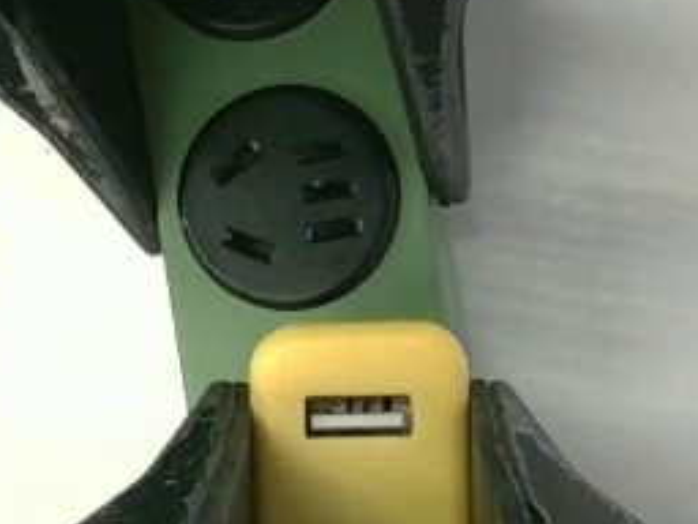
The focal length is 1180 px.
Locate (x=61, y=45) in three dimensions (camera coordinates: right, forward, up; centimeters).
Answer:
(-4.1, 16.9, 3.1)

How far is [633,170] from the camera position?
215 mm

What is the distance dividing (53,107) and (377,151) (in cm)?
5.1

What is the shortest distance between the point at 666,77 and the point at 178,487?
140 mm

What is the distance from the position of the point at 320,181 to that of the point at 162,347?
63 millimetres

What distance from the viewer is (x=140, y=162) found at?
0.639 feet

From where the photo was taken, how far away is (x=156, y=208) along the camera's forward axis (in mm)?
199

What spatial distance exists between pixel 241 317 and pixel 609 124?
0.250 feet

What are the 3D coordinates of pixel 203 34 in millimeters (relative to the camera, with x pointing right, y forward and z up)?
(-24, 195, 37)

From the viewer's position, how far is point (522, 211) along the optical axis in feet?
0.723

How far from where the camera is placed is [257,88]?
195 mm

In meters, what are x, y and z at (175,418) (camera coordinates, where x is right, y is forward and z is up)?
(-0.035, 0.240, -0.032)

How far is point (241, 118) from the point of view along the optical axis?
0.636 feet

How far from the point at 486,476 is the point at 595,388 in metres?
0.111

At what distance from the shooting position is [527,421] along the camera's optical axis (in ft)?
0.412

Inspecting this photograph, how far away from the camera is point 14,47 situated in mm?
162

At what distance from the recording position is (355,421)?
0.133m

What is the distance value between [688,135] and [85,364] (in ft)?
0.417
